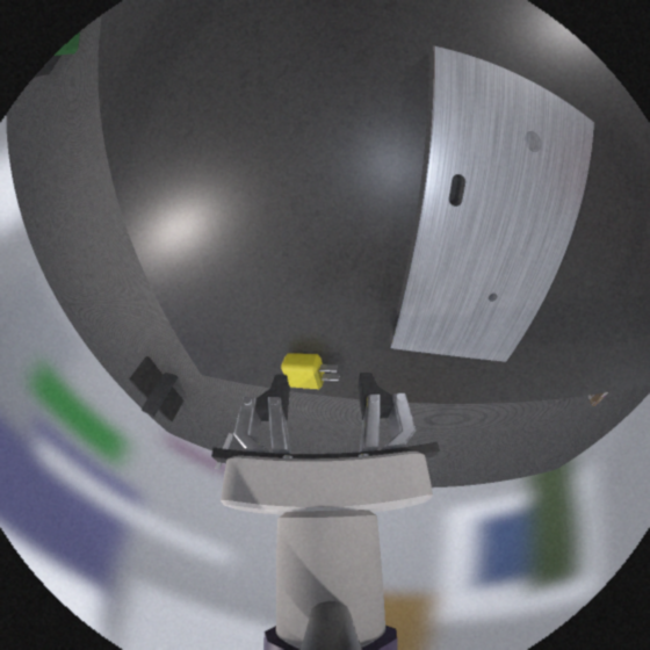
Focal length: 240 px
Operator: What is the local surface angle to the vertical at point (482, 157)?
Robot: Approximately 90°.
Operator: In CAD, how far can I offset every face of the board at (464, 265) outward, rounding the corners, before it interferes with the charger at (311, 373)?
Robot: Approximately 2.1 inches.
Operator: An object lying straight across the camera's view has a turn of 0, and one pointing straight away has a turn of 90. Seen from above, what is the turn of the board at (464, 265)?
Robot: Approximately 90°.
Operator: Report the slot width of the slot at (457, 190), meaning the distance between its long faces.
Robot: Approximately 0.3 inches.
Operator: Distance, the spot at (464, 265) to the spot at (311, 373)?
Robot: Approximately 5.6 inches.
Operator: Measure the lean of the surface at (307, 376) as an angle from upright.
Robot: Approximately 89°.
